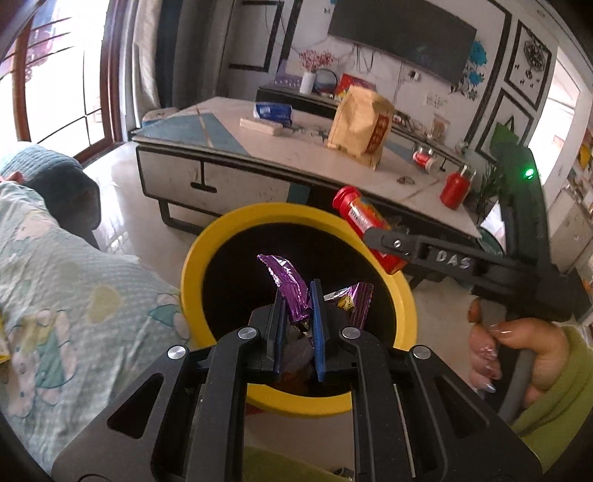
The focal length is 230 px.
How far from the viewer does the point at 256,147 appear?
66.0cm

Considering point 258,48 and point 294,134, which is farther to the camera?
point 258,48

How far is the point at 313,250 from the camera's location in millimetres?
351

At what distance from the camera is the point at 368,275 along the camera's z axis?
12.54 inches

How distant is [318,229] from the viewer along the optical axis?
0.34 metres

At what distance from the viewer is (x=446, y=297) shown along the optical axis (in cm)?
97.6

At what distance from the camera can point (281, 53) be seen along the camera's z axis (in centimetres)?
162.4

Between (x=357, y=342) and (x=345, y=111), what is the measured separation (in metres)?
0.75

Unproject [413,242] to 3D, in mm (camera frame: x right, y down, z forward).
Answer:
(79, 4, 141)

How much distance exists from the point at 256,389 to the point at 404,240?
0.16 metres

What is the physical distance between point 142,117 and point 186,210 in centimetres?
117.9

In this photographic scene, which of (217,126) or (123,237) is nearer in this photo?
(217,126)

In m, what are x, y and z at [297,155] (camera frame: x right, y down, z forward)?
(0.001, -0.245, 0.665)

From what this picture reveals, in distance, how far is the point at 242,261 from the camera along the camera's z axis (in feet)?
0.98

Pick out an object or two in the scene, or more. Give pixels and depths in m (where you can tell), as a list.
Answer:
- pale patterned cover [56, 282]
- red bottle [454, 189]: 0.657 m
- yellow-rimmed bin [208, 241]: 0.238 m
- crumpled purple wrapper [287, 286]: 0.117 m
- low white-and-black table [259, 148]: 0.652 m
- tube [365, 223]: 0.202 m

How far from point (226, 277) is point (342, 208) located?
16.0cm

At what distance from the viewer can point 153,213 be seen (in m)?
0.96

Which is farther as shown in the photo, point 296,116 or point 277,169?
point 296,116
